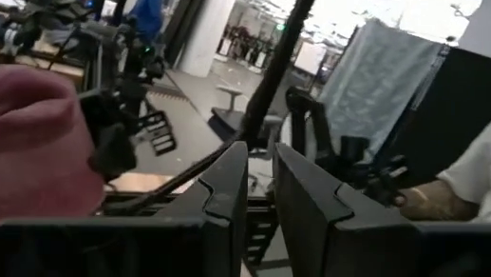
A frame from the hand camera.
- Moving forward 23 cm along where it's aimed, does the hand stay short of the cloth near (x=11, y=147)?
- No.
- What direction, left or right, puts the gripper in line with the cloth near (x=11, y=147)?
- Left.
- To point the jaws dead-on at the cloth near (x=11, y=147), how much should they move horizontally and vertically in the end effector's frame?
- 20.9 cm to the left and 6.9 cm down.
